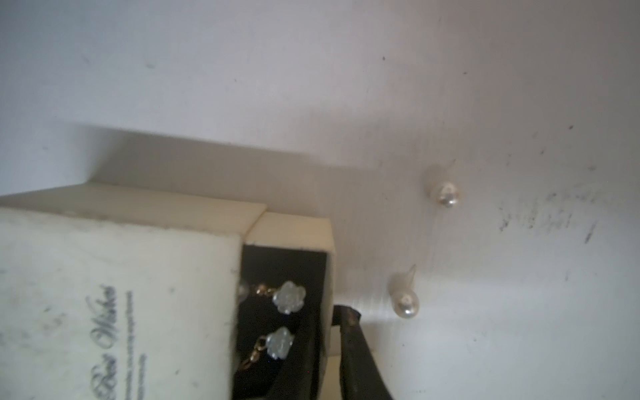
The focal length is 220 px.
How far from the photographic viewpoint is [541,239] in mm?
119

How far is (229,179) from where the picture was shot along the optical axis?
98 mm

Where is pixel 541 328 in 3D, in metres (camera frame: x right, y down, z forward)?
(0.127, 0.070, 0.129)

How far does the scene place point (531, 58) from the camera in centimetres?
10.2

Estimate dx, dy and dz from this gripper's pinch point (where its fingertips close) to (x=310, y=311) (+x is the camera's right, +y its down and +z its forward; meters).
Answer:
(-0.005, -0.012, -0.014)

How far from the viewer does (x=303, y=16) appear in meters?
0.090

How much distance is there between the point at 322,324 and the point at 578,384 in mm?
180

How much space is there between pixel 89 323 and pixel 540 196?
0.630 feet

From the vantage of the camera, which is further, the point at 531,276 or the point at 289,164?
the point at 531,276

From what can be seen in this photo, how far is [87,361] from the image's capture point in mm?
69

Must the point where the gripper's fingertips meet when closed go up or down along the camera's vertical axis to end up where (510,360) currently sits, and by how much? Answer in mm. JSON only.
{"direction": "down", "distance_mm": 38}

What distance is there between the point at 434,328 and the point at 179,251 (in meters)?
0.130

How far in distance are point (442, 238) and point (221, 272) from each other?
0.337 feet

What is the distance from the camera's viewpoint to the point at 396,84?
9.8 centimetres

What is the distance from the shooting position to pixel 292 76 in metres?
0.093

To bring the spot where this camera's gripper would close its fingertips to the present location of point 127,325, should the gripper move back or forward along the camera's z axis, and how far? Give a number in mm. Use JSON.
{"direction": "back", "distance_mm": 27}

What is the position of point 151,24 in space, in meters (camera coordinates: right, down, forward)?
(-0.064, -0.062, 0.085)

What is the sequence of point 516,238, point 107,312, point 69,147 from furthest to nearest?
point 516,238 → point 69,147 → point 107,312

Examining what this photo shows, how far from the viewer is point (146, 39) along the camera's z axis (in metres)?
0.086

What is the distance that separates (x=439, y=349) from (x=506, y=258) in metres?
0.059

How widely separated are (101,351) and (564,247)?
0.680ft

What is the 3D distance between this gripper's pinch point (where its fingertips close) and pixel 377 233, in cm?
4.6

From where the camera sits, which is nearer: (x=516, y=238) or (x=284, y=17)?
(x=284, y=17)

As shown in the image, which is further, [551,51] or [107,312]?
[551,51]

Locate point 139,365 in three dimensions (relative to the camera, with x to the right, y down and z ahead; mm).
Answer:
(-57, 49, 71)

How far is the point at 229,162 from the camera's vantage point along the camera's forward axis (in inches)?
3.81

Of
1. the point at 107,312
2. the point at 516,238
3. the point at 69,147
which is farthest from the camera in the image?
the point at 516,238
